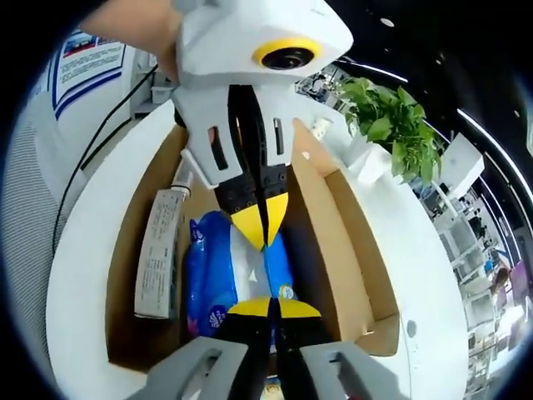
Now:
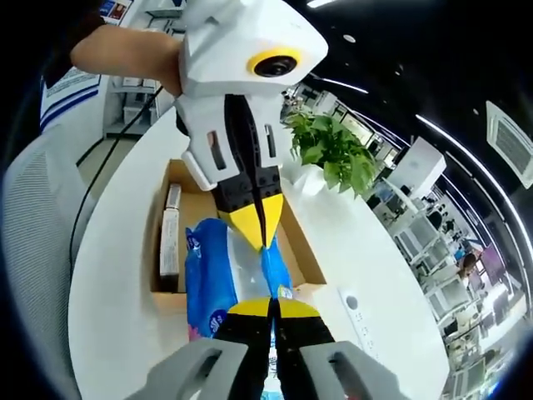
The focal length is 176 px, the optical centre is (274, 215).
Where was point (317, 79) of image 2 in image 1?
[354, 64]
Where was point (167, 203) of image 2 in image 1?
[174, 180]
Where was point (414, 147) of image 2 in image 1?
[454, 143]
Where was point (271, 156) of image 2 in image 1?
moved
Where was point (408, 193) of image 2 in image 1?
[446, 192]
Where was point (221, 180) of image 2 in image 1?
moved
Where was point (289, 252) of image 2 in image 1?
[353, 260]
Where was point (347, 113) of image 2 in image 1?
hidden
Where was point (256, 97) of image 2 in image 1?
moved
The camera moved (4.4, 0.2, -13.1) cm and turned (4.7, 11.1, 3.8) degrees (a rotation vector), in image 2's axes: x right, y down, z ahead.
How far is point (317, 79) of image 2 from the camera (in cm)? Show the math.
In image 1: (354, 64)
Lens distortion: too large to triangulate
Estimated depth ≈ 463.2 cm
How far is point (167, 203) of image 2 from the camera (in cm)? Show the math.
In image 1: (174, 180)
Lens distortion: too large to triangulate
Estimated depth ≈ 30.8 cm
